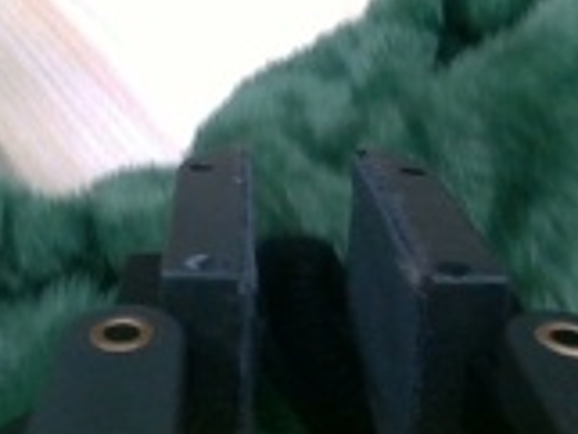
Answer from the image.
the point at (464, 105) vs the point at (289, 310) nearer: The point at (289, 310)
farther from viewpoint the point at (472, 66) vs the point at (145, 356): The point at (472, 66)
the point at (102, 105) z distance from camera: 188 millimeters
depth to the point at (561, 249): 126 millimeters
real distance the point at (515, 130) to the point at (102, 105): 101 millimeters
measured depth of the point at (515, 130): 131 millimeters
